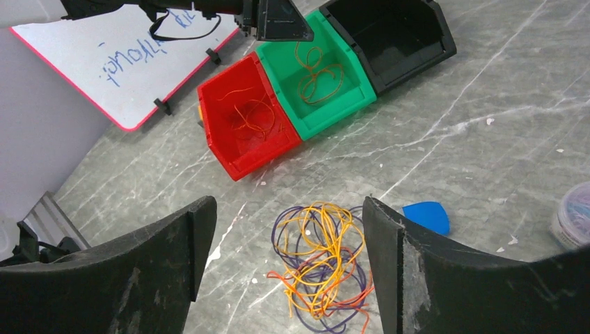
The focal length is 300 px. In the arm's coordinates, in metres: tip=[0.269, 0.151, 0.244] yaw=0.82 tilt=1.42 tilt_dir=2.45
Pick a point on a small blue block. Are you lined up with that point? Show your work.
Small blue block: pixel (426, 213)
Where the gripper would land, going straight down: (376, 282)
Offset right in the picture ≈ 0.067 m
Offset up in the picture ≈ 0.063 m
Picture right, in the arm's axes = (cos(yaw), sin(yaw)) = (cos(0.82), sin(0.82)) = (0.682, 0.731)
Picture up, in the arm's axes = (-sin(yaw), cos(yaw)) = (-0.731, 0.682)
Move = offset right · picture right + offset up · picture up = 0.067 · (0.682, 0.731) + 0.063 · (-0.731, 0.682) = (0.000, 0.092) m
Target = tip + move = (0.269, 0.151) + (0.000, 0.092) = (0.269, 0.243) m
Length of the move = √(0.000² + 0.092²) = 0.092 m
Lined up (within 0.02 m)? 0.092 ≥ 0.02, so no
